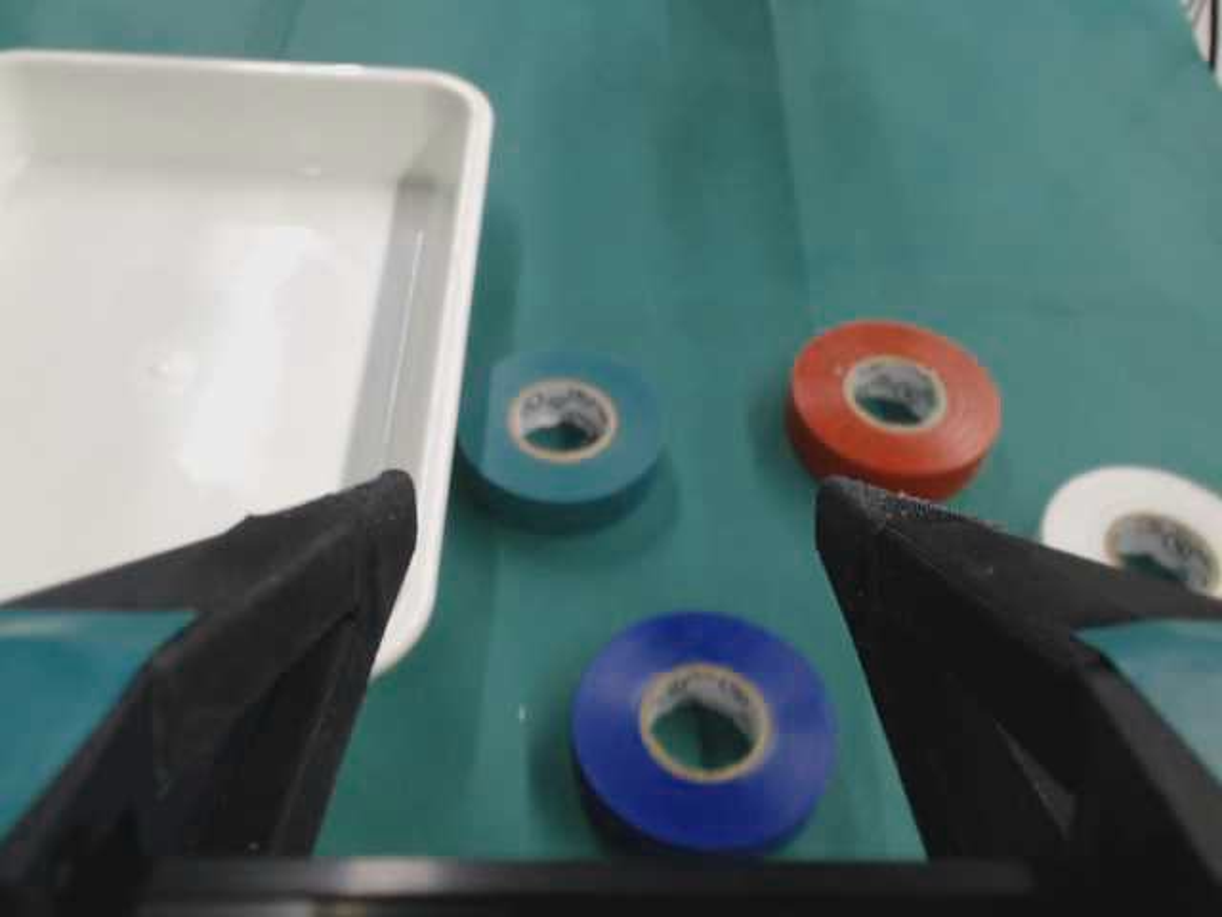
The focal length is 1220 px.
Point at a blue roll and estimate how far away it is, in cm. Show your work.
Location: (715, 660)
Edges: (571, 731), (833, 731)
Size in pixels = 833 - 571 = 262 px
Physical size ~ 7.3 cm
Distance = focal length * physical size / size in pixels = 1220 * 7.3 / 262 = 34.0 cm
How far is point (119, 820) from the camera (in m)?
0.09
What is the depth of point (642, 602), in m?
0.39
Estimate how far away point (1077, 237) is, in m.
0.53
